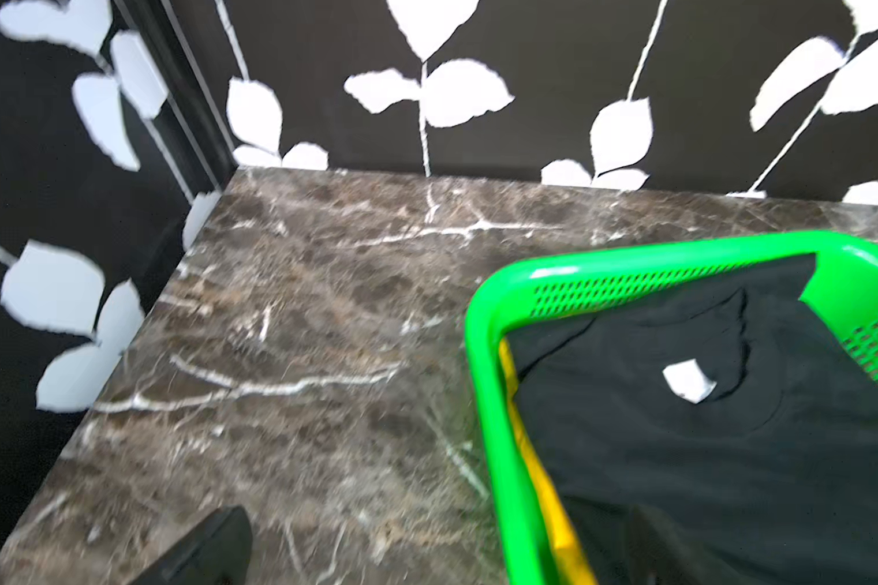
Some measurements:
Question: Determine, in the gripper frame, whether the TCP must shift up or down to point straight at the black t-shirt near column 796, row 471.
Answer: Move the gripper down.

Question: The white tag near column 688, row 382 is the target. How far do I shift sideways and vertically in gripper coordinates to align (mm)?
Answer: Go 200 millimeters right and 102 millimeters down.

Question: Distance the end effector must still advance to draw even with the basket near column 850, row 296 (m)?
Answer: I'd say 0.233 meters.

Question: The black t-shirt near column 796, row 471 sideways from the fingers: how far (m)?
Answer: Just about 0.247 meters right.

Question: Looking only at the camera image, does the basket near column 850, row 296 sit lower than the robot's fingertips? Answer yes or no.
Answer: No.

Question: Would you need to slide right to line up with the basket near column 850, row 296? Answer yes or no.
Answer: Yes.

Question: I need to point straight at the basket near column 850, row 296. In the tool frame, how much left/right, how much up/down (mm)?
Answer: The gripper should go 350 millimeters right and 54 millimeters down.

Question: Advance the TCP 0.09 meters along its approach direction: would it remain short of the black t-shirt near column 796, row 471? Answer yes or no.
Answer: Yes.

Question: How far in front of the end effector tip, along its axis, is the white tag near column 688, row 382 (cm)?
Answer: About 18.6 centimeters along the axis.

